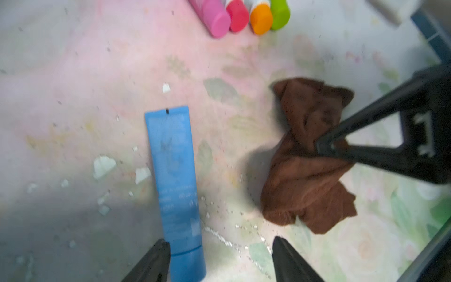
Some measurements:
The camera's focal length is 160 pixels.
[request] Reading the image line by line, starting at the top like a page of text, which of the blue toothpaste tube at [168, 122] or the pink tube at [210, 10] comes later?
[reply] the blue toothpaste tube
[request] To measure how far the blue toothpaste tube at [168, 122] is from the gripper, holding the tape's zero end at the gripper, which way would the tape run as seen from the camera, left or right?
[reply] left
